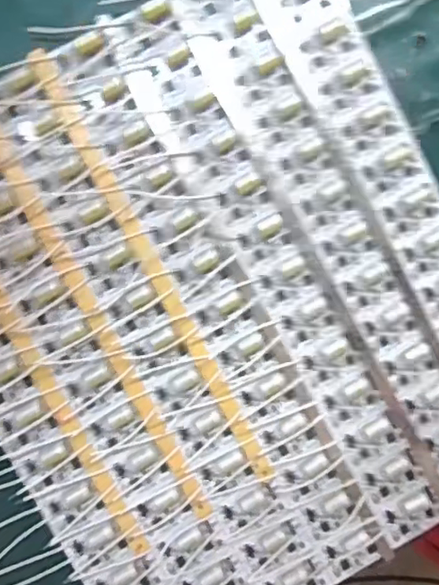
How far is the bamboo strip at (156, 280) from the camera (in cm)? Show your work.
Edges: (34, 51), (270, 478)
Physical span ~ 23.0 cm
Span in the image = sqrt((270 - 34)**2 + (478 - 51)**2) = 488 px
Focal length ~ 600 px
Distance from the camera = focal length * physical span / span in the image = 600 * 23.0 / 488 = 28.3 cm
